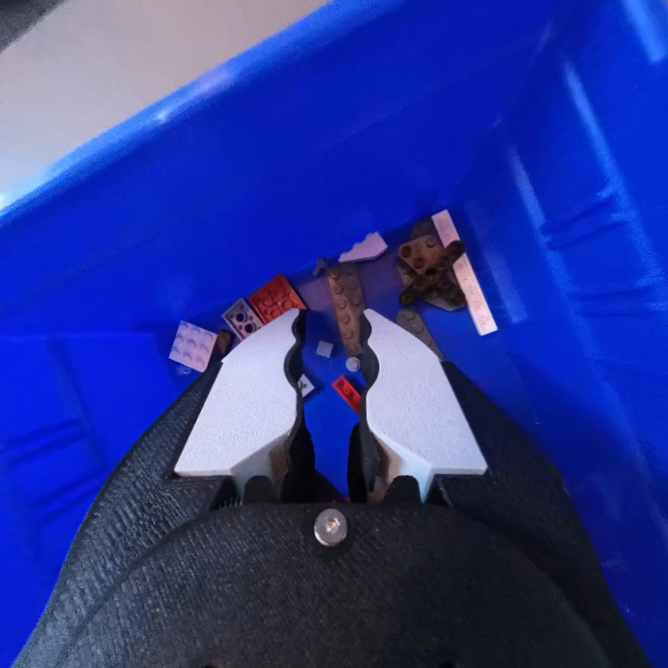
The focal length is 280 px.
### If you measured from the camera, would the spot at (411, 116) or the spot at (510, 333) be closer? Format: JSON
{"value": "spot at (411, 116)"}

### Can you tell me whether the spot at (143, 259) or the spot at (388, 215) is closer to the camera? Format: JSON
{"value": "spot at (143, 259)"}

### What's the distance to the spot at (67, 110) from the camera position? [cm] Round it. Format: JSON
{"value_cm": 18}

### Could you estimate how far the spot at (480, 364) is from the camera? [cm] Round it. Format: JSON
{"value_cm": 14}

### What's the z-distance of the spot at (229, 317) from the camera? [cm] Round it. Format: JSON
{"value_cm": 16}

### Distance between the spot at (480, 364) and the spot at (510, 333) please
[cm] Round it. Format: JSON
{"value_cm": 2}

